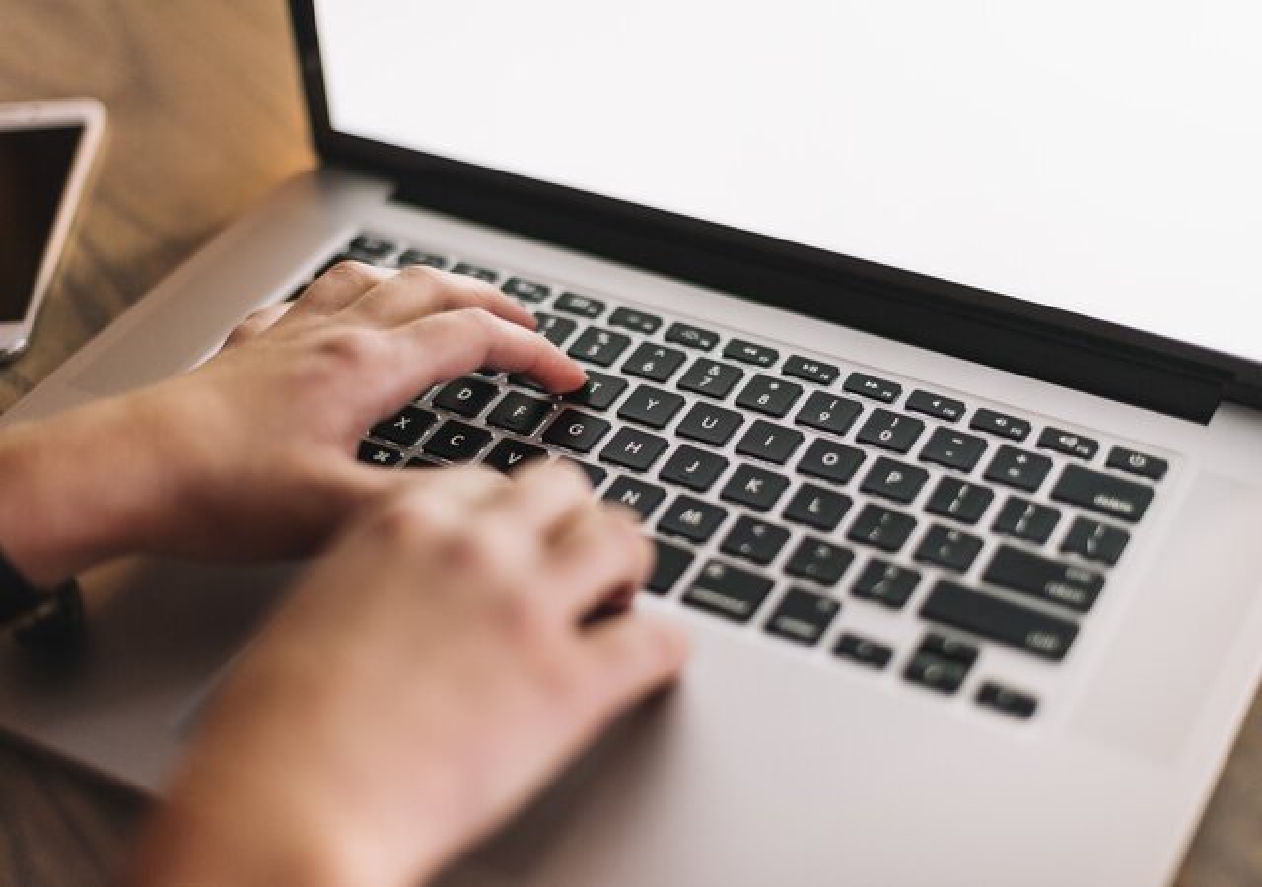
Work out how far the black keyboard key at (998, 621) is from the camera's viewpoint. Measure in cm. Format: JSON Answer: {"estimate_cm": 58.9}
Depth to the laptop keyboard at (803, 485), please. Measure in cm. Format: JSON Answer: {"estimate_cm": 63.3}
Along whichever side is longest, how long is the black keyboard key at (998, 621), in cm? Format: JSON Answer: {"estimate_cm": 3.9}
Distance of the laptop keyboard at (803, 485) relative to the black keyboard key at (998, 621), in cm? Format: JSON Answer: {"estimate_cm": 7.3}
